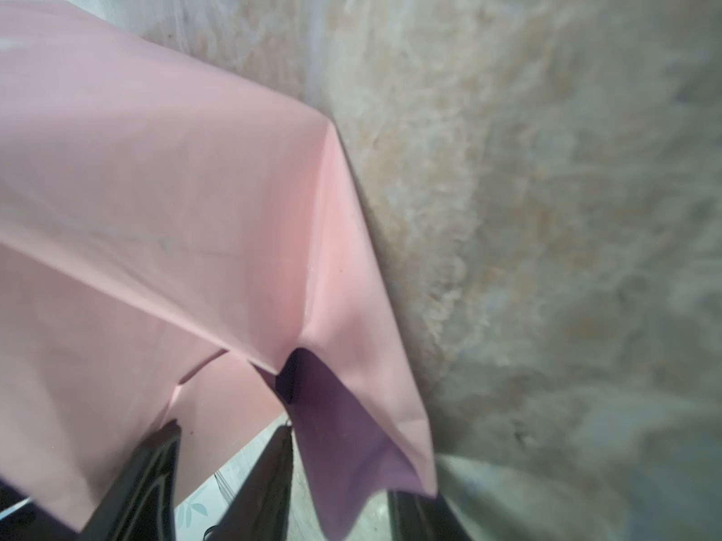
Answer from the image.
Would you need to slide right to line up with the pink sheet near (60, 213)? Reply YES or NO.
NO
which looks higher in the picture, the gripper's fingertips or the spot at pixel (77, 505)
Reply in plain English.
In the picture, the gripper's fingertips appear higher than the spot at pixel (77, 505).
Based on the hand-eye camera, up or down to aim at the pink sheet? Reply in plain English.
Move up in the image.
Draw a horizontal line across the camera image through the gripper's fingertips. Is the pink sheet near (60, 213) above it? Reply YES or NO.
YES.
